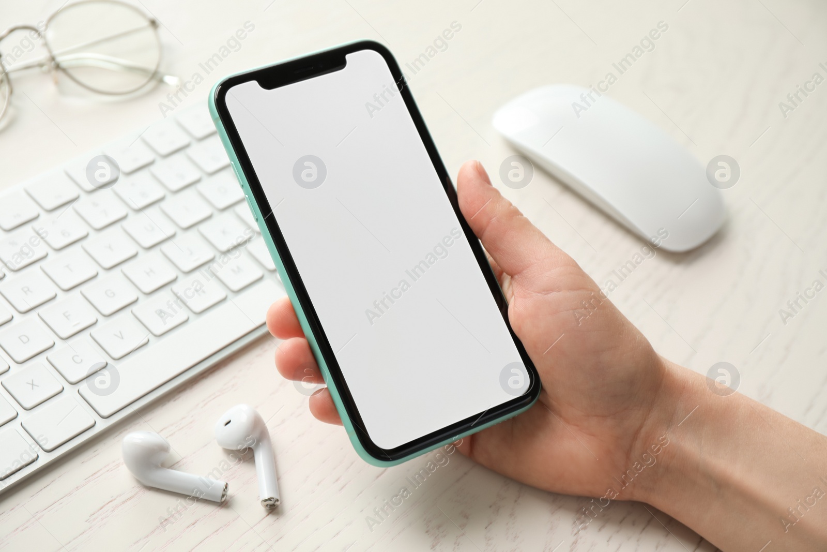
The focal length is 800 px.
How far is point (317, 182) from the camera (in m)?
0.292
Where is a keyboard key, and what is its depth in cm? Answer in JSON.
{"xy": [186, 348], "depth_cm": 30.2}
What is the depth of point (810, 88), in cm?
40.4
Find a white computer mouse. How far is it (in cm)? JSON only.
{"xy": [616, 162], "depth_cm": 34.4}
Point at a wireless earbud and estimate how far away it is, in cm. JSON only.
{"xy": [255, 438], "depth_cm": 28.6}
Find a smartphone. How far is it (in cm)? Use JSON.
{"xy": [372, 250], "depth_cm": 29.2}
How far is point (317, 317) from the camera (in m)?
0.283
